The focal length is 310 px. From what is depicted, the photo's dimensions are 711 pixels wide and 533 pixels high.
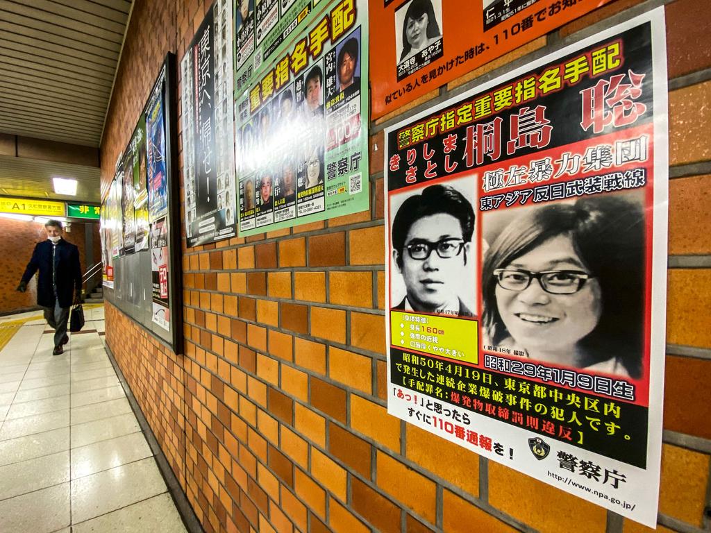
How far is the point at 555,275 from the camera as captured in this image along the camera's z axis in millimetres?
397

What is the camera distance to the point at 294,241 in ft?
2.90

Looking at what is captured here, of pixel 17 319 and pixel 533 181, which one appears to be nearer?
pixel 533 181

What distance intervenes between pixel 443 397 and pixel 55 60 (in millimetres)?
5167

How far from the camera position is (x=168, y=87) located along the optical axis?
5.84ft

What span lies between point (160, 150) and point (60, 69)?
10.2 feet

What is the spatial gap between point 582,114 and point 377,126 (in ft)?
1.19

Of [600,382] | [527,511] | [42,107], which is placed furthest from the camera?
[42,107]

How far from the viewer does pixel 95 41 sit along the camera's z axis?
10.6 feet

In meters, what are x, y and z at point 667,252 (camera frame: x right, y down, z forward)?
(0.33, -0.01, 0.33)

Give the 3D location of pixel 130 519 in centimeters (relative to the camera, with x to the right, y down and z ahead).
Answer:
(-126, 142, 176)

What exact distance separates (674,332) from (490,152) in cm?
30

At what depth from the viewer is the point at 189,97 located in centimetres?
159

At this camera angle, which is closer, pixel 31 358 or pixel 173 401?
pixel 173 401

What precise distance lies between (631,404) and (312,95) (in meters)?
0.84

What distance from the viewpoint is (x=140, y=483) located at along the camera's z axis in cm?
206

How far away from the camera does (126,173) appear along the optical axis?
3.10 meters

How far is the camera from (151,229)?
86.8 inches

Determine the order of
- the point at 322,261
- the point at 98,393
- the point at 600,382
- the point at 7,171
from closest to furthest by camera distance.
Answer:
the point at 600,382, the point at 322,261, the point at 98,393, the point at 7,171

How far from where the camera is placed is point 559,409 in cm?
40

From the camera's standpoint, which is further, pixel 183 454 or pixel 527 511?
pixel 183 454

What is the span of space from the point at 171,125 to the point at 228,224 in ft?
3.33

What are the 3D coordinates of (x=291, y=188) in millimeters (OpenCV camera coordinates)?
(-179, -218, 874)
